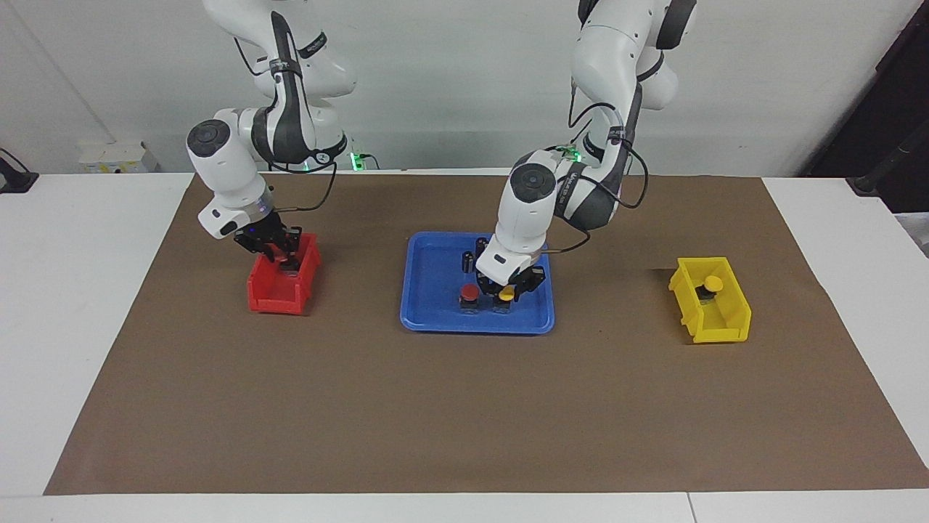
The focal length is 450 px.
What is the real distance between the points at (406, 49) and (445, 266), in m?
0.953
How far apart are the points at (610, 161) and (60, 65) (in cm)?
195.1
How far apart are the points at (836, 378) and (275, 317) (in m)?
1.191
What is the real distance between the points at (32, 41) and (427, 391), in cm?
183.9
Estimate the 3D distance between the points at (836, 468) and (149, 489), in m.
1.237
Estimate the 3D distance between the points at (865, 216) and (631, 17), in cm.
98.5
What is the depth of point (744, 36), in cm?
160.7
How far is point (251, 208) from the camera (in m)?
0.803
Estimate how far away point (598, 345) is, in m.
0.954
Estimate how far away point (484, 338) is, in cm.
96.0
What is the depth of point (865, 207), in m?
1.218
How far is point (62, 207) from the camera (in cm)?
113.9
